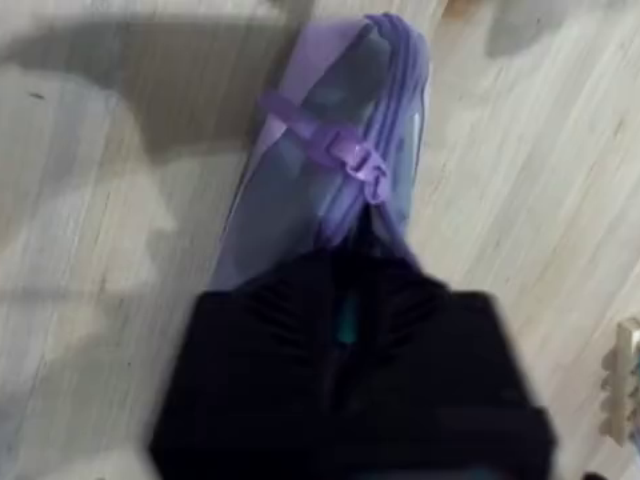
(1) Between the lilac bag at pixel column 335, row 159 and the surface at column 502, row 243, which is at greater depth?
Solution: the surface at column 502, row 243
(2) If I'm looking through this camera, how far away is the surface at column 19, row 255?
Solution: 0.253 m
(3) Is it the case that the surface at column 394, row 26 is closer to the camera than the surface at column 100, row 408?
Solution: yes
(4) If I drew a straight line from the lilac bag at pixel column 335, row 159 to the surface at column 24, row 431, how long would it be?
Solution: 0.251 m
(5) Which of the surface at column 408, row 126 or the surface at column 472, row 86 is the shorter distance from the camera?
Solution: the surface at column 408, row 126
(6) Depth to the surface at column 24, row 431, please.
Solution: 0.292 m
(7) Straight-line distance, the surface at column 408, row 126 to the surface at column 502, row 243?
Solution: 0.164 m
